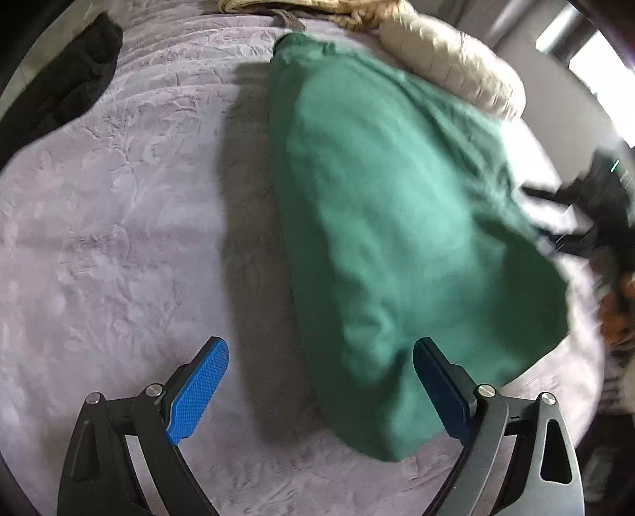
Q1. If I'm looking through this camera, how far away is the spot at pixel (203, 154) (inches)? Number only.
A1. 6.7

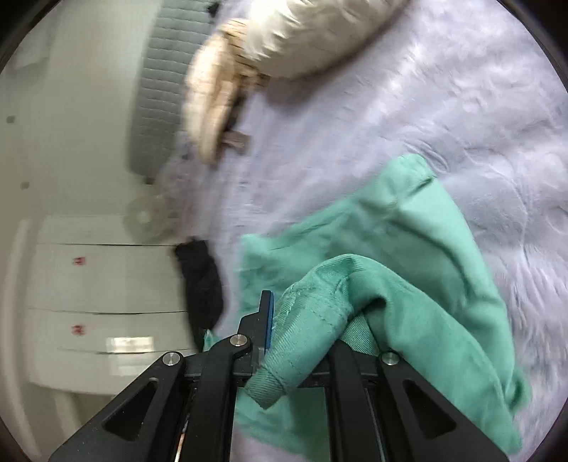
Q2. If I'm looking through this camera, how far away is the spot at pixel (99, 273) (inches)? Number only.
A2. 63.1

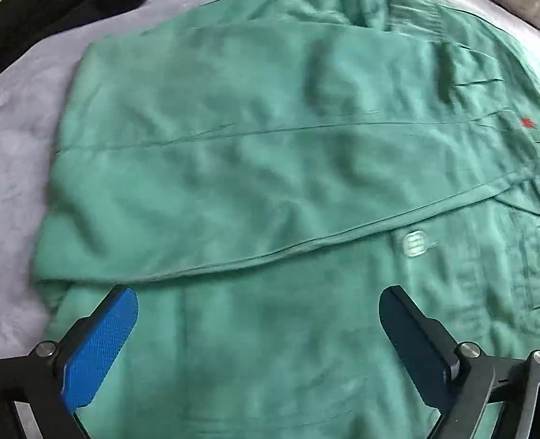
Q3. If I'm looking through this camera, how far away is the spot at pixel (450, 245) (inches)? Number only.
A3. 6.7

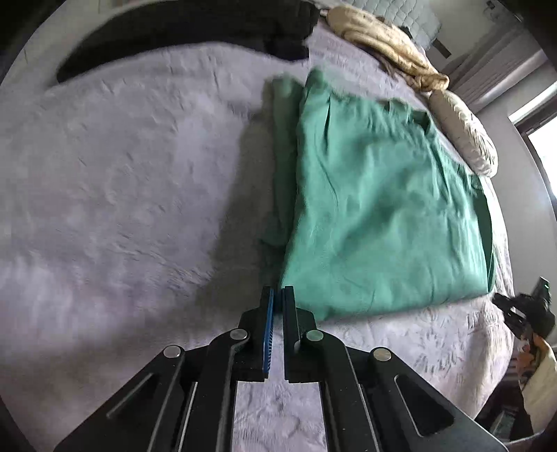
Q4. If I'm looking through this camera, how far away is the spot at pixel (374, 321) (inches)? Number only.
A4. 7.0

